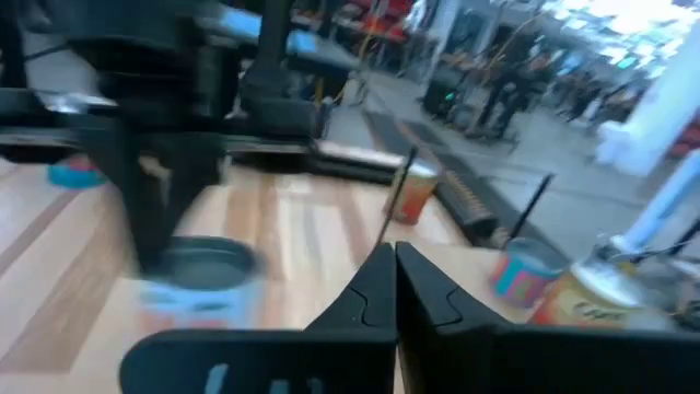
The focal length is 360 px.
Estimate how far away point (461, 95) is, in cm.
483.5
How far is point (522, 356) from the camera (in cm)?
3.7
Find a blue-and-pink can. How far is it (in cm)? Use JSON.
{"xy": [531, 264], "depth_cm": 41.7}
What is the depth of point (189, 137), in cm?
19.9
